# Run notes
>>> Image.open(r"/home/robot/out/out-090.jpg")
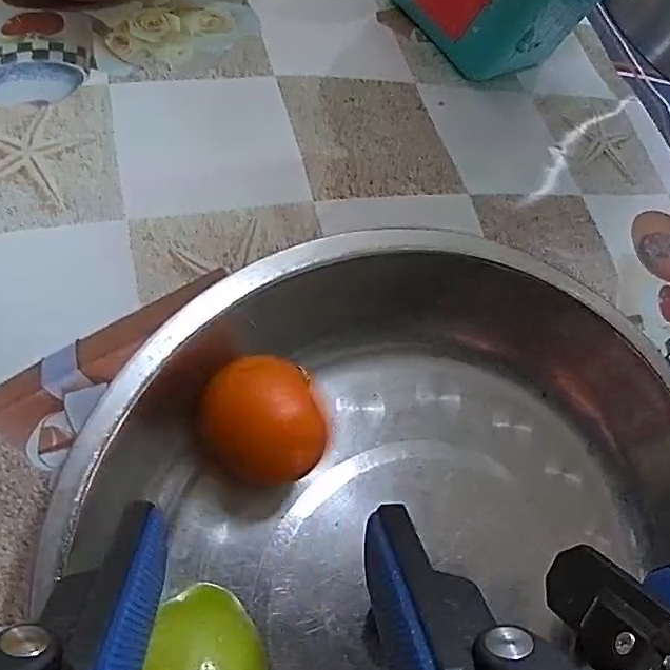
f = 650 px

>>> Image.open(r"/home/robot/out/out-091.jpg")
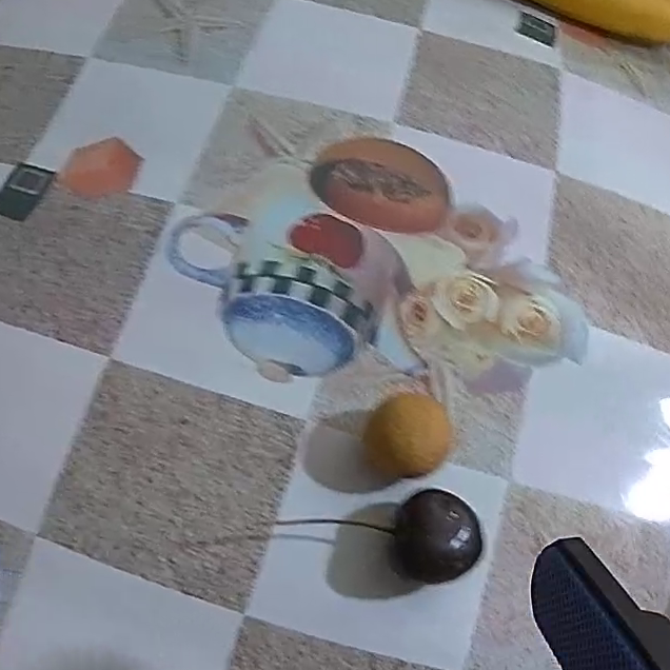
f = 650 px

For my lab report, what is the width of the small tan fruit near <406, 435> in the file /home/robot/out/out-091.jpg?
about 2.6 centimeters
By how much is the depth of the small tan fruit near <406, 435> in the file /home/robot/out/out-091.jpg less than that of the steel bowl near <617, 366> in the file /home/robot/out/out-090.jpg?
3.1 centimeters
